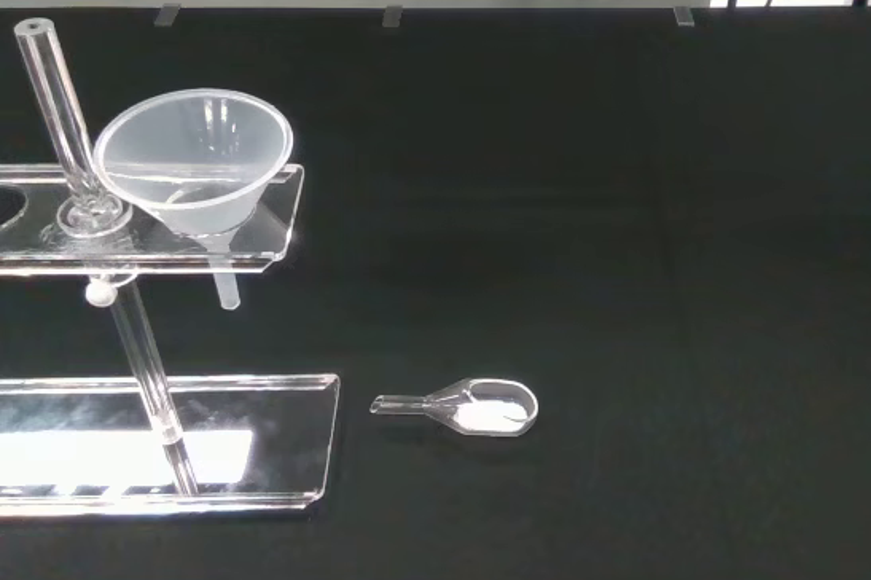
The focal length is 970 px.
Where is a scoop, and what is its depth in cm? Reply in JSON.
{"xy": [473, 405], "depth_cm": 62.5}
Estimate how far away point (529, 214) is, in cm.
78.8
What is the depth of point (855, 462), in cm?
60.7
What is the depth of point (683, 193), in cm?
81.3
